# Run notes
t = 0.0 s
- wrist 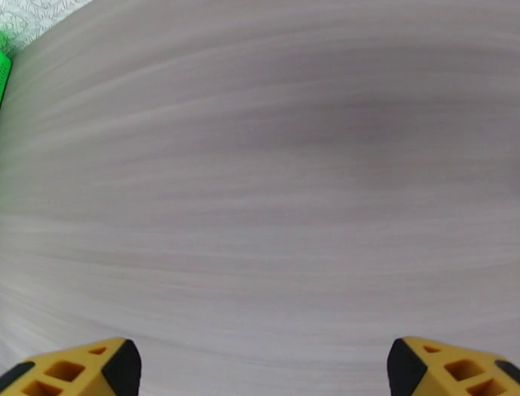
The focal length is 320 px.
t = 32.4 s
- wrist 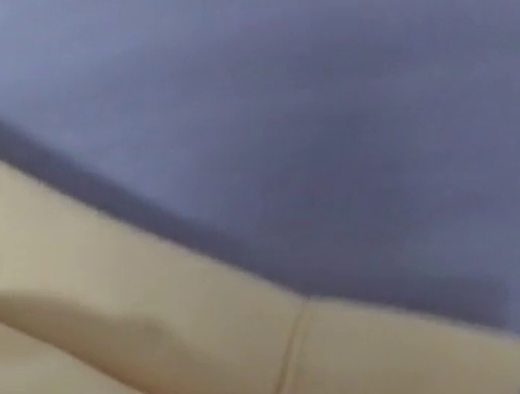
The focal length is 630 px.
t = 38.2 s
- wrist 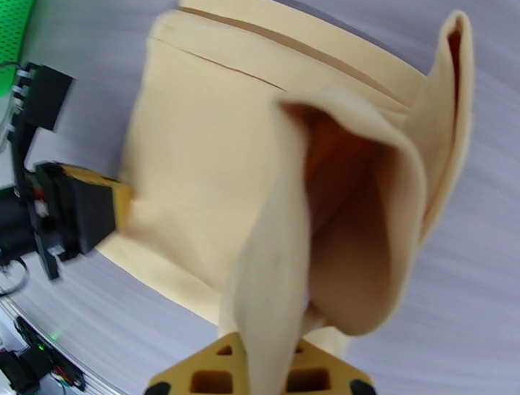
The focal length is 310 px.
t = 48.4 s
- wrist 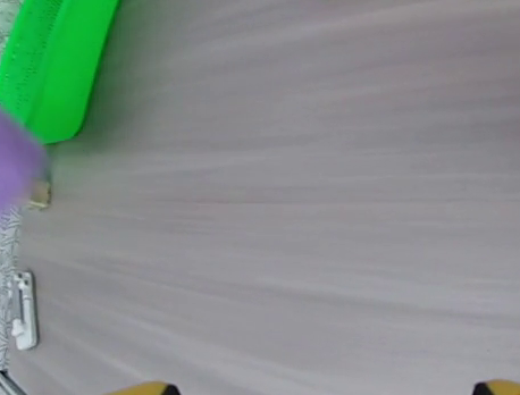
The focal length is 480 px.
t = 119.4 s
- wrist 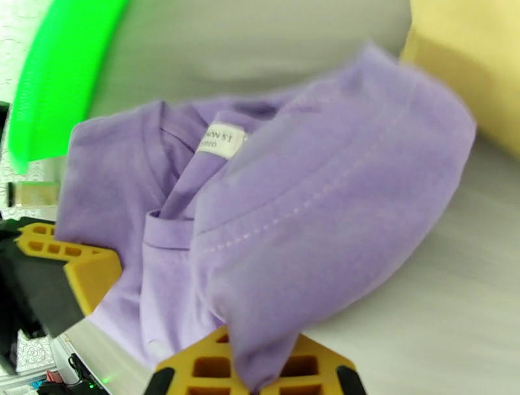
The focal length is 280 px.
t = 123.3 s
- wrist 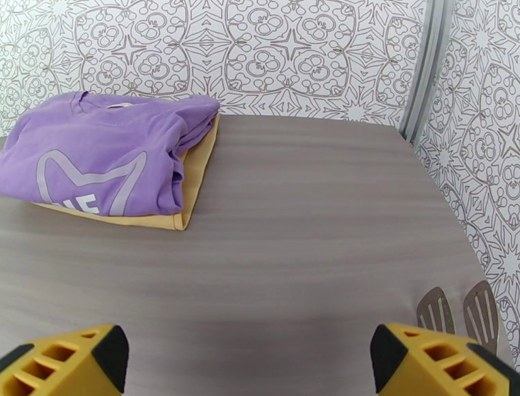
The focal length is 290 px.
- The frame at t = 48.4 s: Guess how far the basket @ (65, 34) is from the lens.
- 55.7cm
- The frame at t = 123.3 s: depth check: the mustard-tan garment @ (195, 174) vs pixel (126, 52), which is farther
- pixel (126, 52)
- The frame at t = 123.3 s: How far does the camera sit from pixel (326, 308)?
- 19.8cm
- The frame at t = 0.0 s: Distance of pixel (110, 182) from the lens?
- 30.0cm
